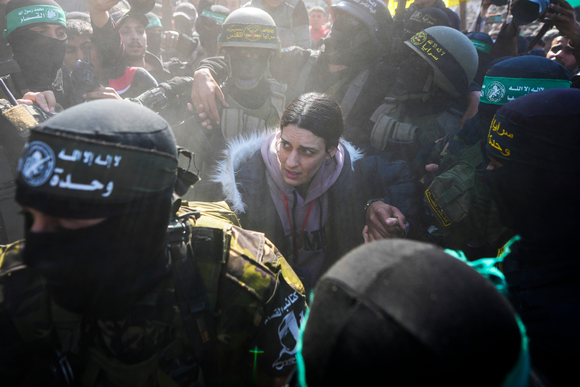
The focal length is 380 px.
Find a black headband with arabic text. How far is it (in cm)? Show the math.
Location: (93, 169)
Edges: (19, 160), (174, 177)
Apparent size = sqrt((174 - 19)^2 + (177 - 160)^2) = 156 px
Physical size ≈ 20.2 cm
Distance = focal length * physical size / apparent size = 380 * 20.2 / 156 = 49.2 cm
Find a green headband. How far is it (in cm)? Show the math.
Location: (515, 88)
Edges: (481, 91), (570, 82)
Apparent size = sqrt((570 - 481)^2 + (91 - 82)^2) = 89 px
Physical size ≈ 20.8 cm
Distance = focal length * physical size / apparent size = 380 * 20.8 / 89 = 88.8 cm
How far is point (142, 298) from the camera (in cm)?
56.6
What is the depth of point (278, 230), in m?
0.998
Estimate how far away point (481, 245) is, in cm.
89.3
